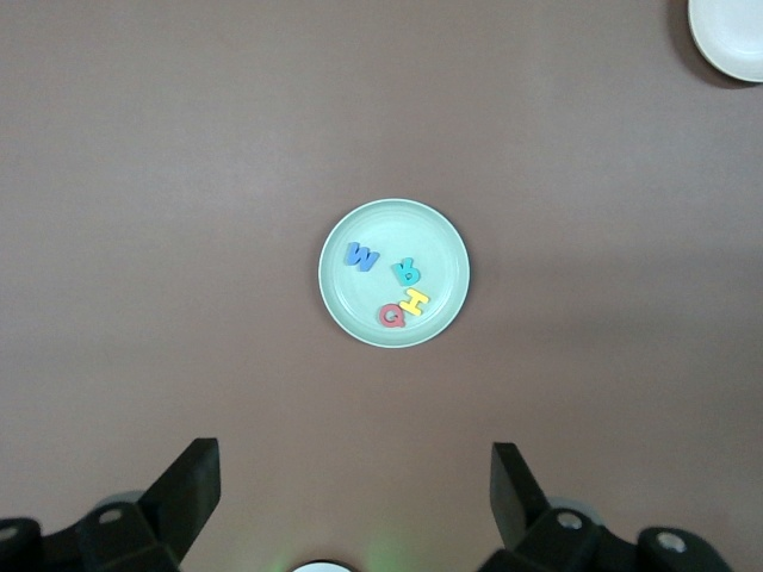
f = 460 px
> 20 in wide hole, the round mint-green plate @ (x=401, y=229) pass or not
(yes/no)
yes
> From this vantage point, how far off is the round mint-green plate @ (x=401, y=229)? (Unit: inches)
24.5 in
